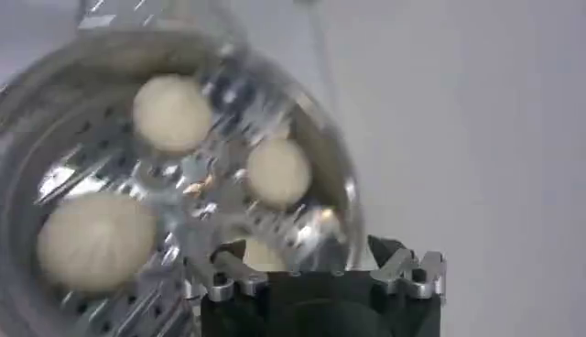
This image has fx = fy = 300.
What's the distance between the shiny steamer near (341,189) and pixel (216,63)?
The distance is about 0.184m.
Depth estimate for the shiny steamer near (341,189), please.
Around 0.308m.
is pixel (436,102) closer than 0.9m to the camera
Yes.
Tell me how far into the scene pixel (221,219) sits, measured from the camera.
Approximately 0.296m.
